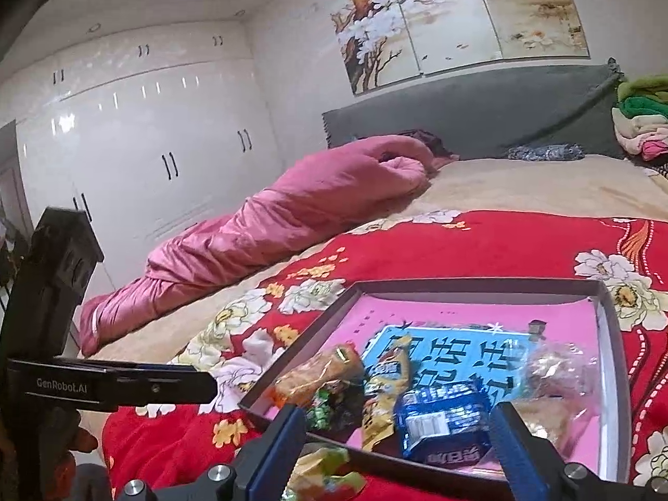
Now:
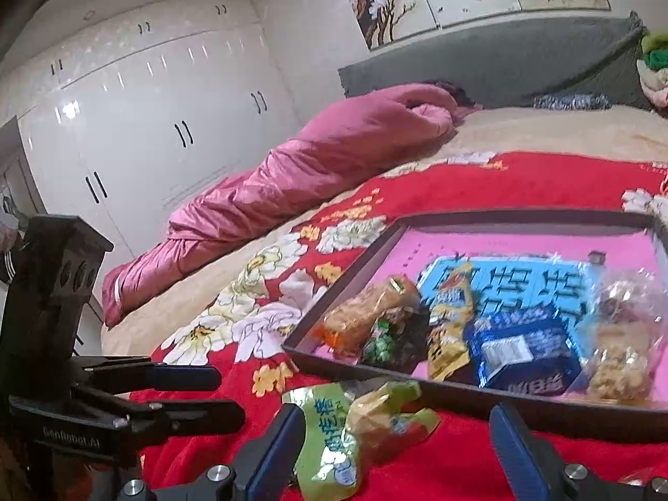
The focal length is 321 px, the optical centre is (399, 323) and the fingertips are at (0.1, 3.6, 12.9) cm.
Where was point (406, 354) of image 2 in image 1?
[344, 421]
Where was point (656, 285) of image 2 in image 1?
[583, 360]
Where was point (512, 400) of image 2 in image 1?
[427, 471]
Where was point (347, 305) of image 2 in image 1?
[297, 371]
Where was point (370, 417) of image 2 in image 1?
[306, 476]
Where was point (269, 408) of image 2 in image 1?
[226, 458]
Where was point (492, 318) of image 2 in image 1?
[420, 393]
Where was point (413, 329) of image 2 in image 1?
[350, 399]
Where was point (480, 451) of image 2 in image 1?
out of view
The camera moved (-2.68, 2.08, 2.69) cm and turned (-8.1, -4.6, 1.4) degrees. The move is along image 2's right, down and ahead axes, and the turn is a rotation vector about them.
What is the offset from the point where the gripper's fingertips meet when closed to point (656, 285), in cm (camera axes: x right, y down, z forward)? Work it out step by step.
Same point in image 1: (583, 360)
Lens distortion: too large to triangulate
Estimated depth ≈ 16.8 cm
Right of the camera ≈ 17.8 cm
Down from the camera ≈ -2.6 cm
Offset = (right, down, depth) − fingertips = (17.8, -2.6, 16.8) − (0.1, 3.6, 12.9) = (17.7, -6.2, 3.9) cm
Between the fingers? no
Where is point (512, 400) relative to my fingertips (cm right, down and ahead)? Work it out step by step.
Same point in image 1: (427, 471)
Lens distortion: too large to triangulate
Estimated depth ≈ 15.4 cm
Right of the camera ≈ 5.8 cm
Down from the camera ≈ 3.9 cm
Offset = (right, down, depth) − fingertips = (5.8, 3.9, 15.4) − (0.1, 3.6, 12.9) = (5.7, 0.3, 2.5) cm
Between the fingers? no
